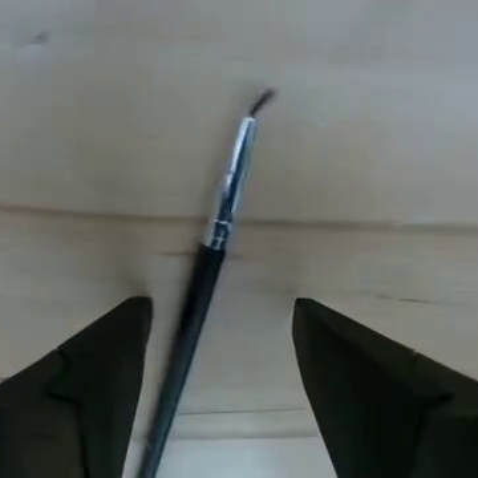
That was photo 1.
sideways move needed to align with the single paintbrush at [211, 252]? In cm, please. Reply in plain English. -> I'd say 0.3 centimetres to the left.
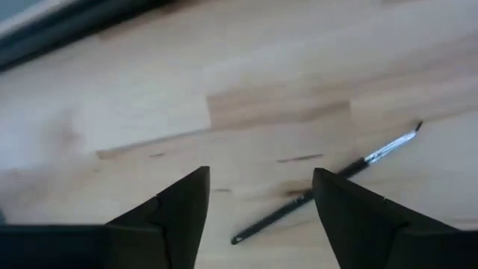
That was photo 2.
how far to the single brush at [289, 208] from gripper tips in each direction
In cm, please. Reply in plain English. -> Move the gripper 2.3 centimetres to the right, 4.6 centimetres down and 3.9 centimetres forward.
